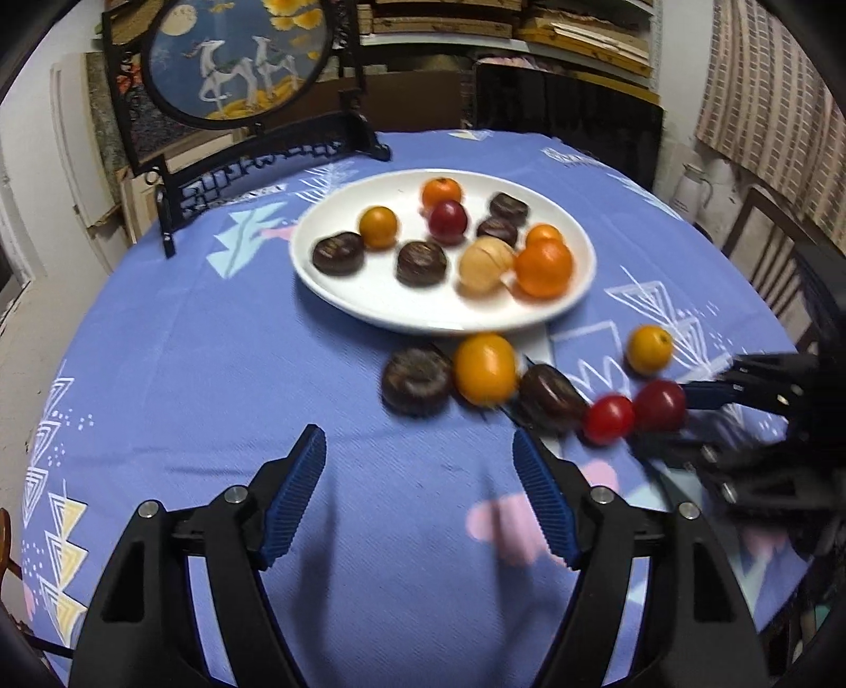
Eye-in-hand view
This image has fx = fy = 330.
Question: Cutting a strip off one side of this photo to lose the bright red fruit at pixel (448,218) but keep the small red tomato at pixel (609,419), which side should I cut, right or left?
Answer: Left

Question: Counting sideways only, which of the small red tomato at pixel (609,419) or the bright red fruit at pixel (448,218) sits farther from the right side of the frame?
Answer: The bright red fruit

